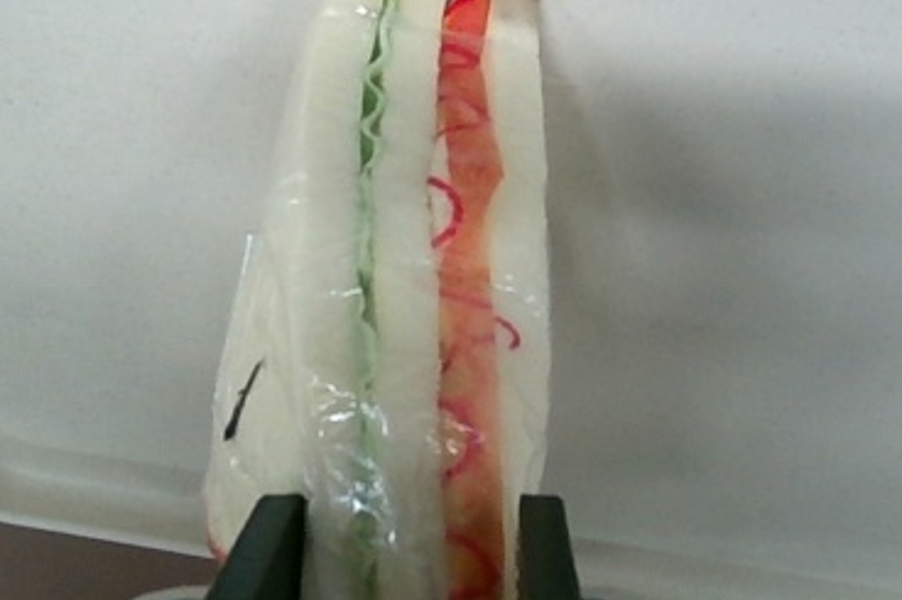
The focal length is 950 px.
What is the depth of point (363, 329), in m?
0.16
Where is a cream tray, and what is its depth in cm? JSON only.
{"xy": [873, 6], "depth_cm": 21.3}
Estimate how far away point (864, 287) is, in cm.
23.4
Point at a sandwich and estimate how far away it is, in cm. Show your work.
Location: (417, 275)
Opposite edges: (222, 362), (547, 397)
Span in the image = √((547 - 222)² + (397 - 362)²) = 327 px
Physical span ≈ 6.1 cm
Distance = focal length × physical span / span in the image = 950 × 6.1 / 327 = 17.7 cm
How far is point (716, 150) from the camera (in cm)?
22.5
